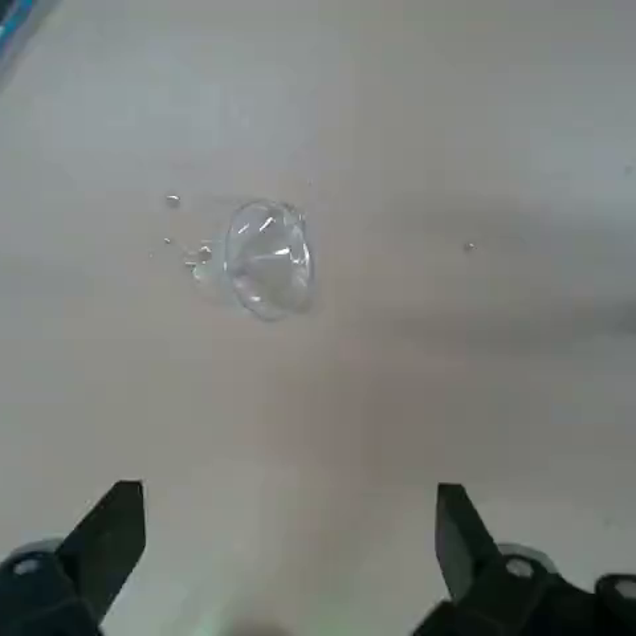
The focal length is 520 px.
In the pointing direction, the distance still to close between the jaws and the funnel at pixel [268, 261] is 38.2 cm.
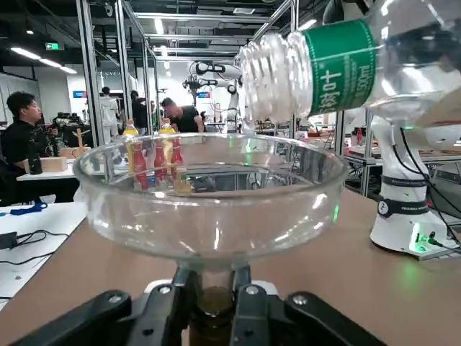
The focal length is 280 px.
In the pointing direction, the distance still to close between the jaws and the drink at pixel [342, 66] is 4.9 cm.
